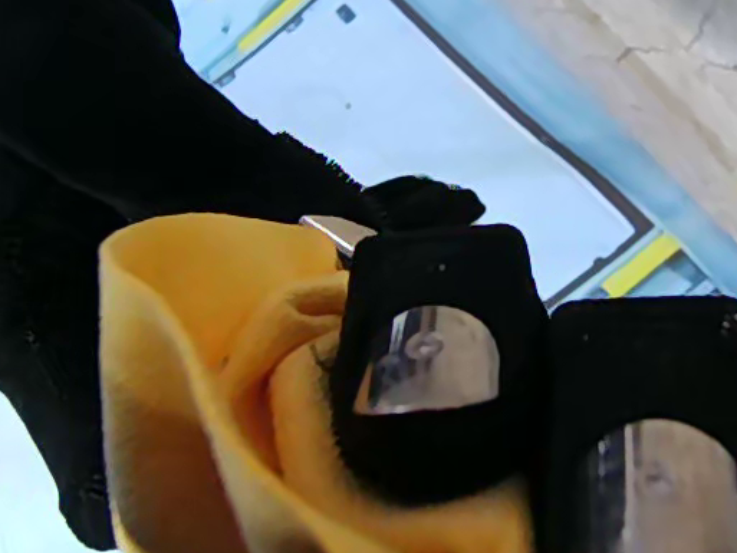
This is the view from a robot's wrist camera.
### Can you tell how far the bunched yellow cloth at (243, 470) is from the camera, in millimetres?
100 millimetres

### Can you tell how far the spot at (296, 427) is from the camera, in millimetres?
102 millimetres

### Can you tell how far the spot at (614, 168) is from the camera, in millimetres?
573 millimetres

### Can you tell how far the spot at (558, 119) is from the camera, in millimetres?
629 millimetres

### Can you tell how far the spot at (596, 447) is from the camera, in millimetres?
85 millimetres

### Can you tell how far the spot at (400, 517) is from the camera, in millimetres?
92 millimetres

